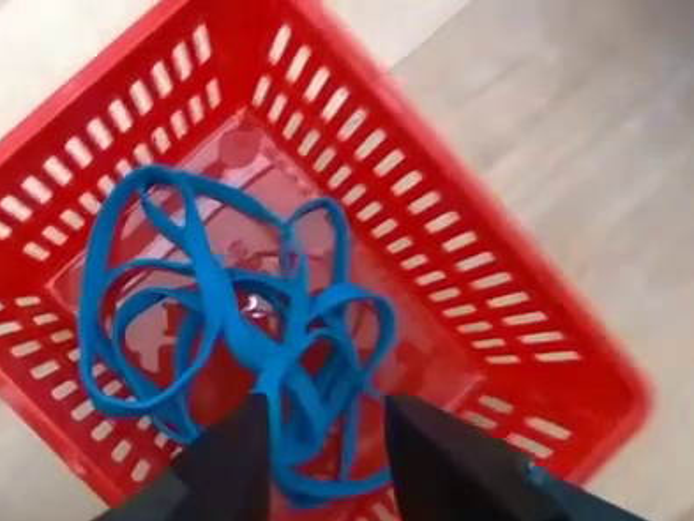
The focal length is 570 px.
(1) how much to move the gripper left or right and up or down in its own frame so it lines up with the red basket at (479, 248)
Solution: right 1.7 inches and up 0.9 inches
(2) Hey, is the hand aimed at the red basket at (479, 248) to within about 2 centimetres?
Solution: no
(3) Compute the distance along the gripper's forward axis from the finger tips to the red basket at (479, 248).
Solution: 1.9 inches
